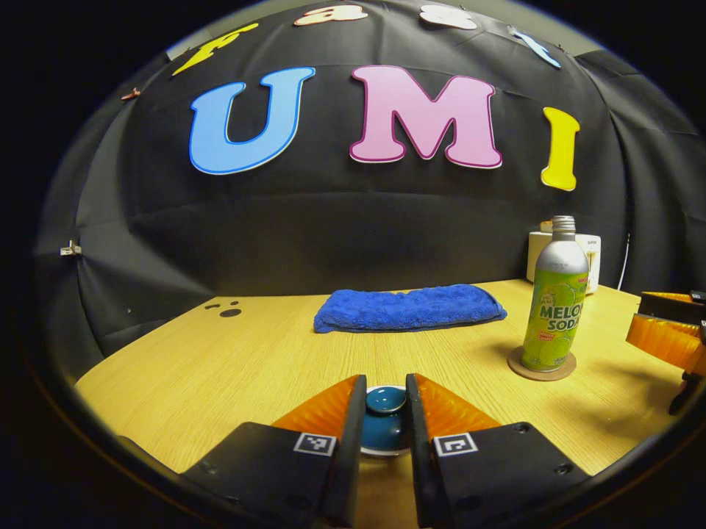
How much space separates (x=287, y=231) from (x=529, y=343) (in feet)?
1.647

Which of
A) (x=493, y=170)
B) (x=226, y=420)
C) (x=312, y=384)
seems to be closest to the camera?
(x=226, y=420)

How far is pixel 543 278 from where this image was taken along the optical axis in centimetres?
16.8

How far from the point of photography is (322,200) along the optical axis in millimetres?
485

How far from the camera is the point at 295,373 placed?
24.6 centimetres

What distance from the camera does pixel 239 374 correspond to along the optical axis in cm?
24.1

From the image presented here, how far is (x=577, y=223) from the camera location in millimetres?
435

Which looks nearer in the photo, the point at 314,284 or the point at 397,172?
the point at 397,172

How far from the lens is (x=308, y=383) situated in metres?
0.223

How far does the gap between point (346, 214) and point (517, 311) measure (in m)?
0.407

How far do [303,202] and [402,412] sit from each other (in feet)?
1.561

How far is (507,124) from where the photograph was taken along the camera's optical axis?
38.6 cm

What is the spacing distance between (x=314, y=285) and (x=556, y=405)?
534 mm

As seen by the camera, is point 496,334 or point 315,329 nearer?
point 496,334

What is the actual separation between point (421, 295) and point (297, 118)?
0.515m

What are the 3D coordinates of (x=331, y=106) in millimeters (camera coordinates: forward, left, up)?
(418, 65, 402)

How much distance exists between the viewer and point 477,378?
0.192 m

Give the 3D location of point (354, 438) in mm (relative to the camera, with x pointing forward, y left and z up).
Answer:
(70, 3, -79)

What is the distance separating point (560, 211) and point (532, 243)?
0.150 m

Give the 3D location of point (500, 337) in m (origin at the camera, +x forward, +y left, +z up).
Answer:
(0.265, -0.202, -0.116)

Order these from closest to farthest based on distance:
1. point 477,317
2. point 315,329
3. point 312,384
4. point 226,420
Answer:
point 226,420, point 312,384, point 477,317, point 315,329

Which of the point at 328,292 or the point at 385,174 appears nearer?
the point at 385,174

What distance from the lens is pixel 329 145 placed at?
1.459ft
